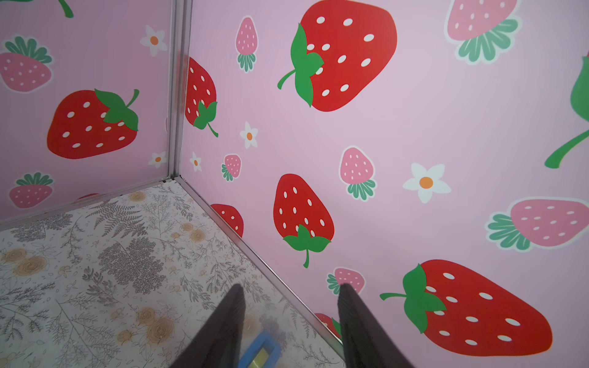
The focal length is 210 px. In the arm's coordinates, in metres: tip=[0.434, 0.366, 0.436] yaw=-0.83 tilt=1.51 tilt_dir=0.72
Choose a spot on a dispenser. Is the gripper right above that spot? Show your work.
Dispenser: at (260, 350)
Spot straight below the gripper: below the image
Offset right in the image: about 0.069 m
Offset up in the image: about 0.126 m
Image right, in the arm's axes = (cos(yaw), sin(yaw)) = (cos(-0.83), sin(-0.83)) = (0.675, -0.738)
Image up, in the arm's axes = (-sin(yaw), cos(yaw)) = (0.738, 0.675)
Move = offset right * image right + offset up * image up = 0.069 * (0.675, -0.738) + 0.126 * (0.738, 0.675) = (0.140, 0.034) m
New position = tip + move = (0.434, 0.366) + (0.140, 0.034) = (0.574, 0.400) m
Length of the move = sqrt(0.140^2 + 0.034^2) = 0.144 m
Lined up (within 0.02 m)? 0.144 >= 0.02, so no
